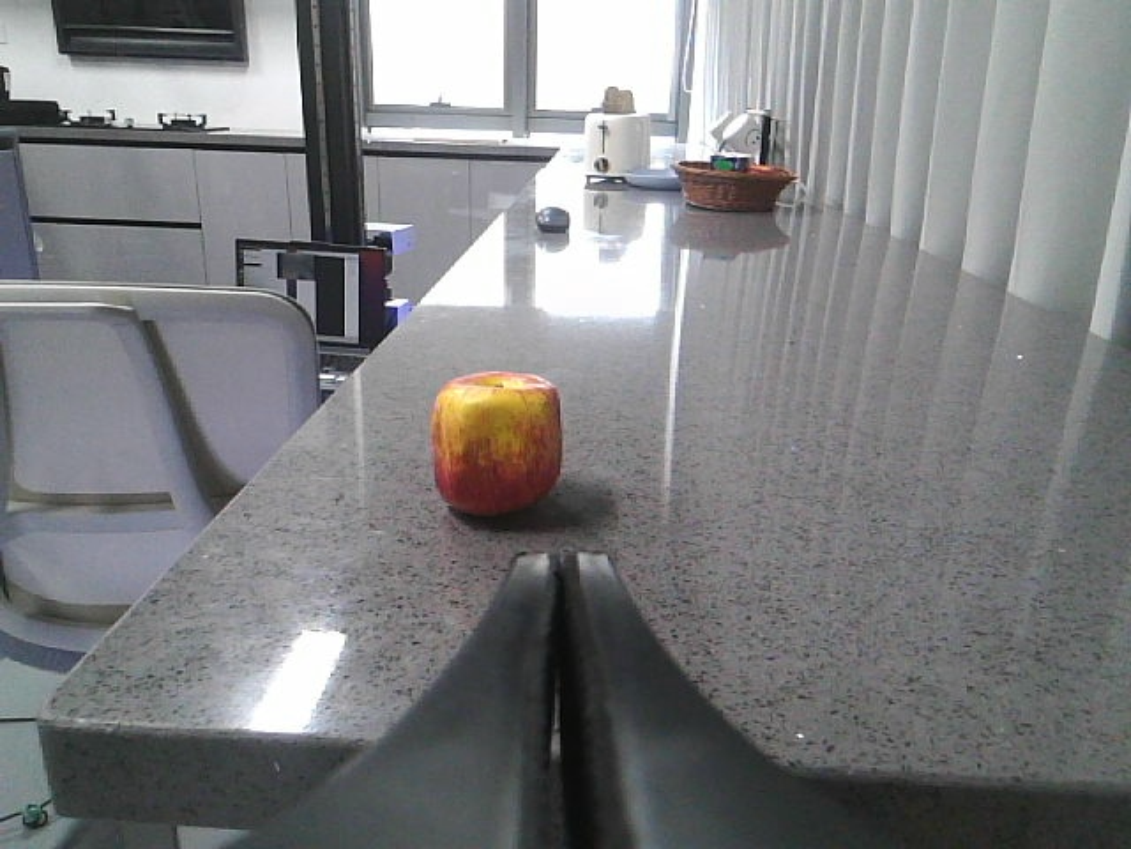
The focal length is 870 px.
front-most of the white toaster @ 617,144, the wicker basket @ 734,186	the wicker basket
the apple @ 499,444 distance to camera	0.42 m
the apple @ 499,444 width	0.06 m
